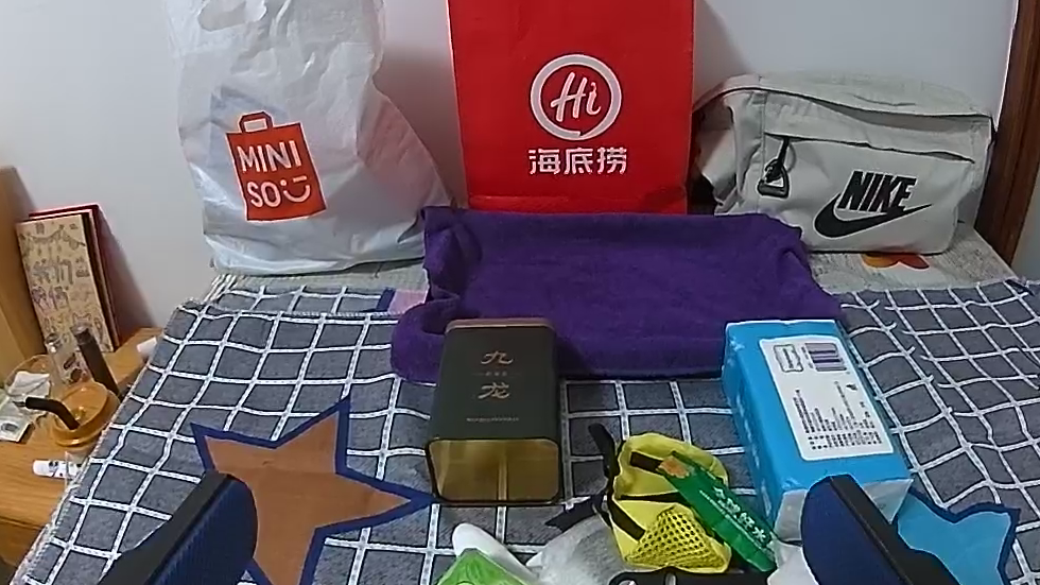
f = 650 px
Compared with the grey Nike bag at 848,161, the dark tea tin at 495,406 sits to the left in the photo.
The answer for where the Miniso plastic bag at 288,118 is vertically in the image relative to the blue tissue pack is up.
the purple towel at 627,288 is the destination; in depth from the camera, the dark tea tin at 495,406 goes farther
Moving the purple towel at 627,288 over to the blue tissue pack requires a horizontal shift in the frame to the right.
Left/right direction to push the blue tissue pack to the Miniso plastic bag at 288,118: left.
